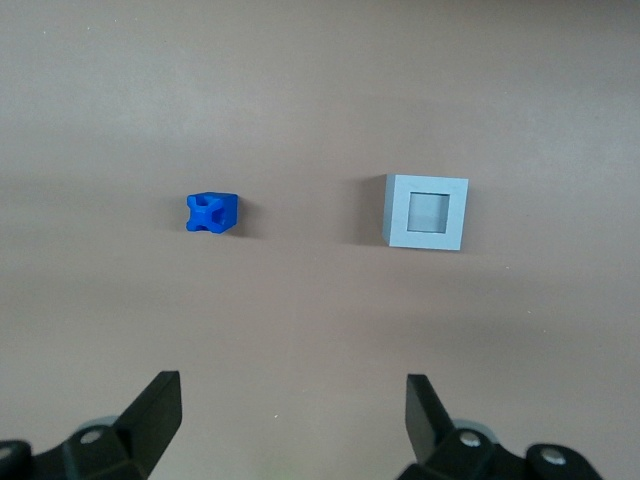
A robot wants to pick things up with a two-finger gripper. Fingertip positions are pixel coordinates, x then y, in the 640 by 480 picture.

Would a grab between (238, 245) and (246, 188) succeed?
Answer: No

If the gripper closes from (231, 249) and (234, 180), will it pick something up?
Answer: No

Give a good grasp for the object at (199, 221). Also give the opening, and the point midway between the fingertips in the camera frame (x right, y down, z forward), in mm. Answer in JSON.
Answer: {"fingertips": [[203, 246], [207, 177]], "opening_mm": 90, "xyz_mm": [-154, -36, 498]}

